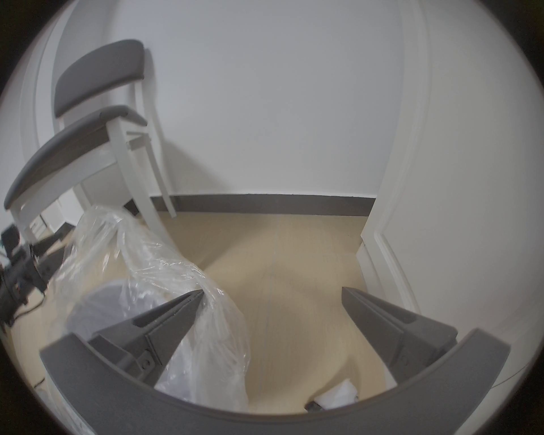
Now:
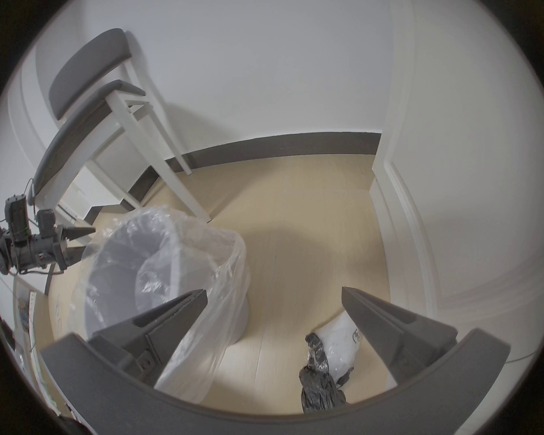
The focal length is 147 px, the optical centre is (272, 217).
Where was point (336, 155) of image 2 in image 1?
[324, 217]
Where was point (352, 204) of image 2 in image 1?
[341, 268]
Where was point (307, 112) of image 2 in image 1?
[302, 175]
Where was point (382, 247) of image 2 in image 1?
hidden
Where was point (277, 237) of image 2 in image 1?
[268, 303]
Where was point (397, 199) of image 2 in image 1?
[389, 269]
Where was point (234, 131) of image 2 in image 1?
[227, 183]
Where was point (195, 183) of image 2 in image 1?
[178, 228]
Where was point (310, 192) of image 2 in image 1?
[300, 255]
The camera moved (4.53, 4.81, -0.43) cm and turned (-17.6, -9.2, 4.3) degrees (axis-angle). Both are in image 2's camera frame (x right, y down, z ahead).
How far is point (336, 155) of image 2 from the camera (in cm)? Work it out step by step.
Match in image 1: (324, 217)
Lens distortion: too large to triangulate
Depth ≈ 51.6 cm
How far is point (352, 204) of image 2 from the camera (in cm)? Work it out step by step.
Match in image 1: (341, 268)
Lens distortion: too large to triangulate
Depth ≈ 38.5 cm
